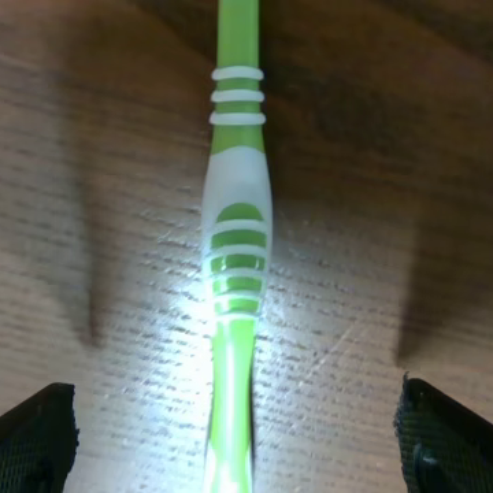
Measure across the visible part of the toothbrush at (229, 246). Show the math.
True size: about 1.2 cm
Endpoints: (203, 246), (270, 246)
Size in the image = 270 - 203 = 67 px
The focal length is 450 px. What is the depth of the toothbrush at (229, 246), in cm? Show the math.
Distance = focal length * true size / size in the image = 450 * 1.2 / 67 = 8.1 cm
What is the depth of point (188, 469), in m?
0.12
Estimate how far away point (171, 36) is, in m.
0.08
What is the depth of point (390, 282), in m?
0.10
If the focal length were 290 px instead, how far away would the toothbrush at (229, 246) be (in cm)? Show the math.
Distance = focal length * true size / size in the image = 290 * 1.2 / 67 = 5.2 cm
